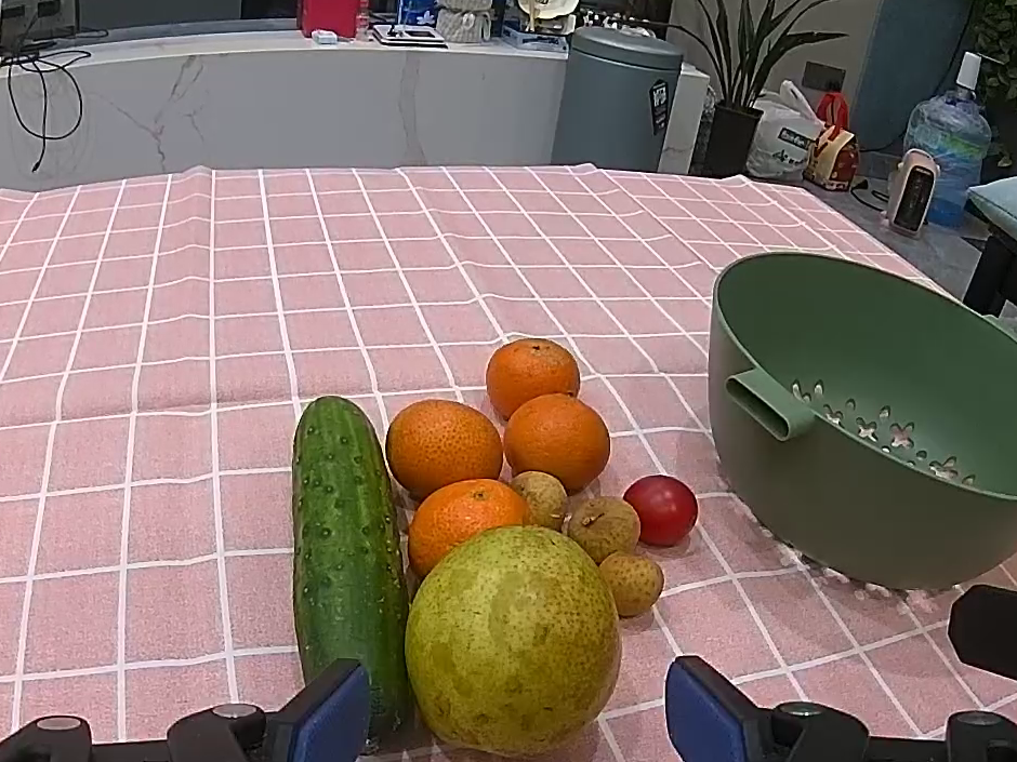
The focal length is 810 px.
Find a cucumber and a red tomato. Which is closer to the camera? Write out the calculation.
Cucumber: at (345, 551), depth: about 23.8 cm
Red tomato: at (661, 510), depth: about 31.0 cm
Comparison: 23.8 < 31.0
Answer: cucumber
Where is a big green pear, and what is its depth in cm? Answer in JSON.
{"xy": [513, 640], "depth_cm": 20.0}
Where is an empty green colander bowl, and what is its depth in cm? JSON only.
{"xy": [902, 422], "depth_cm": 40.7}
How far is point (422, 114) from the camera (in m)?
1.655
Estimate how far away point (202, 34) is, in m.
1.561
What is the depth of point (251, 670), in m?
0.248
